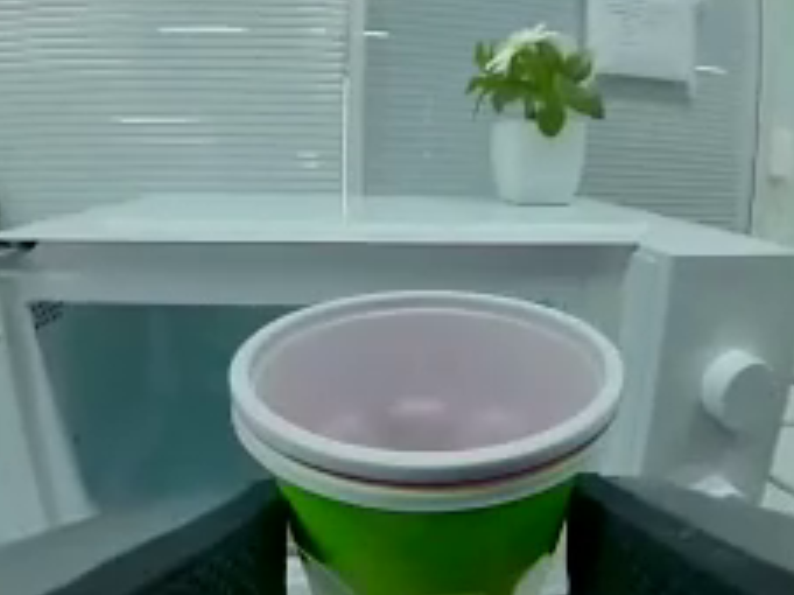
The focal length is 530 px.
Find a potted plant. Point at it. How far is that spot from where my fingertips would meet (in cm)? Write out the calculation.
Where the fingertips would meet: pixel (462, 466), depth ≈ 11.0 cm
Potted plant: pixel (536, 75), depth ≈ 40.4 cm
Forward = object depth - fingertip depth = 40.4 - 11.0 = 29.4 cm
Right of the fingertips ≈ 7.9 cm
Down from the fingertips ≈ -17.1 cm
Total distance = √(forward² + right² + down²) = √(29.4² + 7.9² + (-17.1)²) = 34.9 cm
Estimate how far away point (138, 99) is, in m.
1.034
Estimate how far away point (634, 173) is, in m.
1.327
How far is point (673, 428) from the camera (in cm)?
25.2
